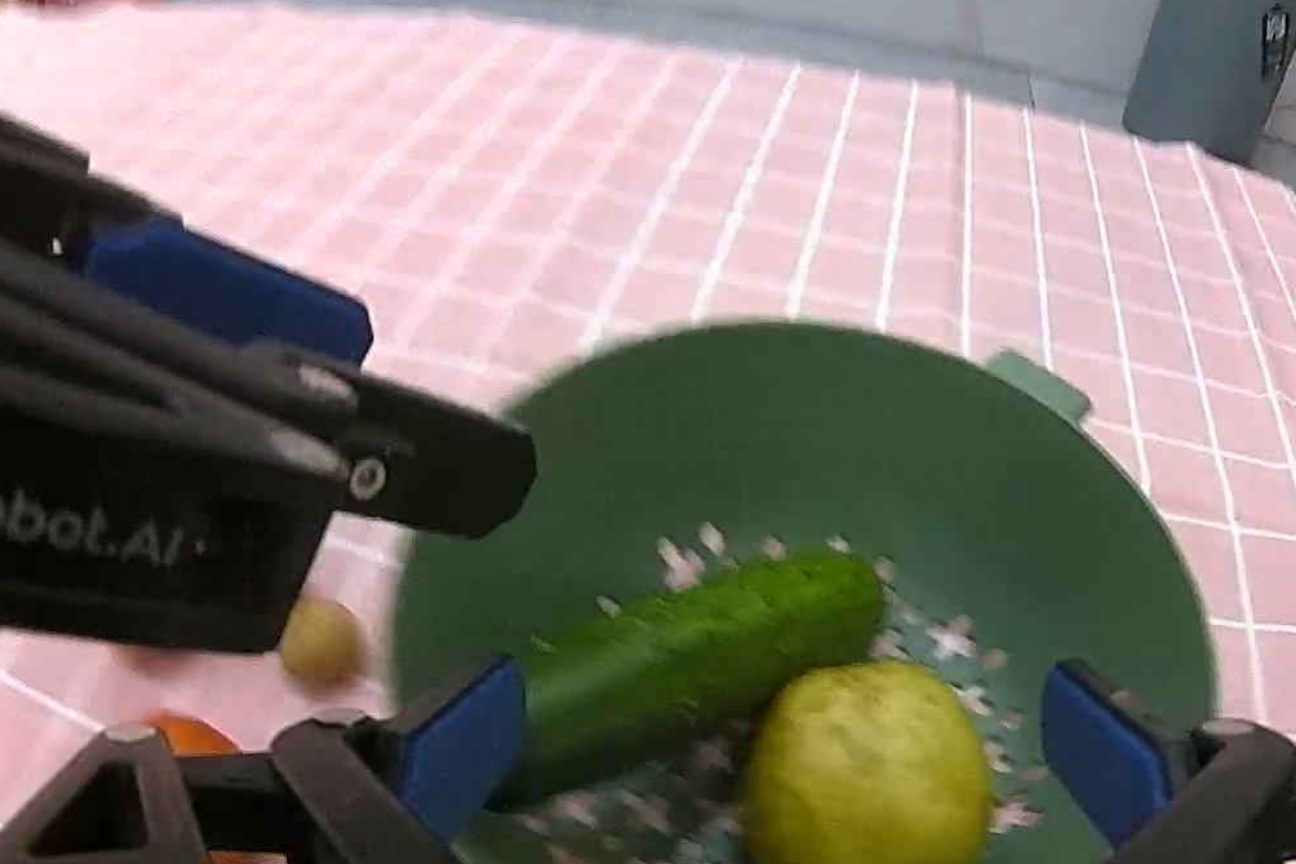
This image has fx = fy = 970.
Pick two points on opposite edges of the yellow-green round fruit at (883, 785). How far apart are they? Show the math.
Physical size ~ 6.1 cm
Edges: (739, 788), (996, 783)
Size in pixels = sqrt((996 - 739)**2 + (788 - 783)**2) = 257 px
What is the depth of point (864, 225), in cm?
47.2
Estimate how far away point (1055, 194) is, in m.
0.521
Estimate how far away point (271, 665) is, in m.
0.264
